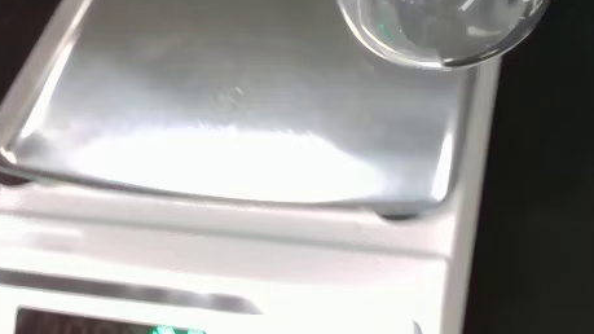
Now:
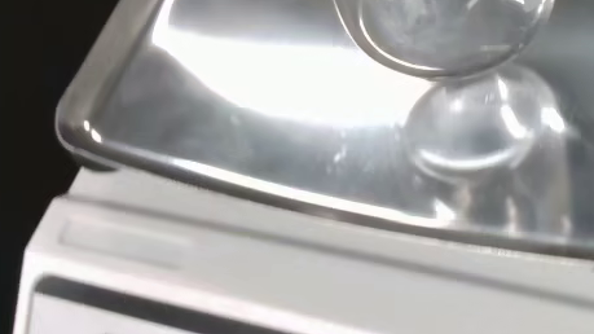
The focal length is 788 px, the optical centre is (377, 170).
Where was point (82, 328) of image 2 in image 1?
[1, 302]
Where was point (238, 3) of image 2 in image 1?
[118, 62]
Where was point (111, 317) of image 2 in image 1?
[24, 292]
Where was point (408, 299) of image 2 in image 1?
[241, 257]
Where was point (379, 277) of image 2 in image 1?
[222, 245]
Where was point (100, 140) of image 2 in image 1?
[15, 161]
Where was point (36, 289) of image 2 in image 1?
out of view
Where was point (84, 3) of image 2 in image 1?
out of view
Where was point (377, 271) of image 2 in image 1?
[220, 241]
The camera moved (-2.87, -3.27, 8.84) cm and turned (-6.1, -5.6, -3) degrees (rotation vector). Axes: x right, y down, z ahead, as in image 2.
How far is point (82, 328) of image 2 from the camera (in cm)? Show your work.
Same point in image 1: (1, 302)
Lens distortion: small
With the camera's turn undone = (1, 302) rotated by (6.1, 5.6, 3) degrees = (91, 197)
Parallax in y = 197 - 328 = -131 px
Pixels from centre = 197 - 170 = 27 px
Depth = (focal length · move down - pixels from centre · move ahead) / parallax = (788 · (-3.27) - 27 · 8.84) / (-131) = (-2576.76 - 238.68) / (-131) = -2815.44 / (-131) = 21.5 cm
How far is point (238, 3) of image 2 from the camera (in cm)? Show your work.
Same point in image 1: (118, 62)
Lens distortion: small
With the camera's turn undone = (118, 62) rotated by (6.1, 5.6, 3) degrees = (205, -32)
Parallax in y = -32 - 3 = -35 px
Pixels from centre = -32 - 170 = -202 px
Depth = (focal length · move down - pixels from centre · move ahead) / parallax = (788 · (-3.27) - (-202) · 8.84) / (-35) = (-2576.76 - (-1785.68)) / (-35) = -791.08 / (-35) = 22.6 cm
